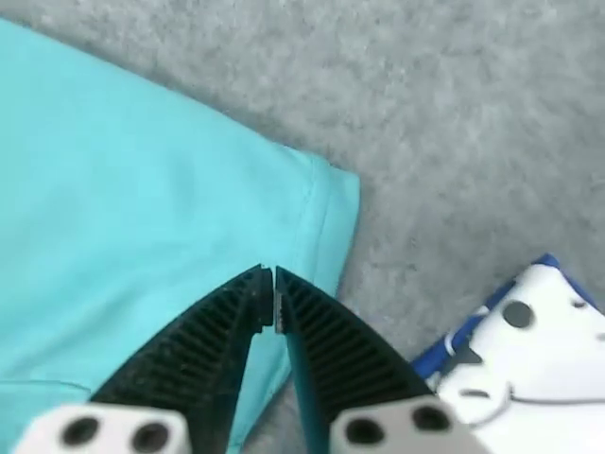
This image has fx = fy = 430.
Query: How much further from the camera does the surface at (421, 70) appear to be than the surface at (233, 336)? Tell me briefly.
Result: About 5.8 centimeters further away.
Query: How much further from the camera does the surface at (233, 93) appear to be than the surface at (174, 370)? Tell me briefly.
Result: About 6.6 centimeters further away.
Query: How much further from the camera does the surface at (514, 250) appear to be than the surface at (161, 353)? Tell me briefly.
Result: About 8.8 centimeters further away.
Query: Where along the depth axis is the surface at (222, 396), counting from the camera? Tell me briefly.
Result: It's about 9.1 centimeters away.
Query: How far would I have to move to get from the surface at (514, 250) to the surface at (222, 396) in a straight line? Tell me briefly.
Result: About 14.3 centimeters.
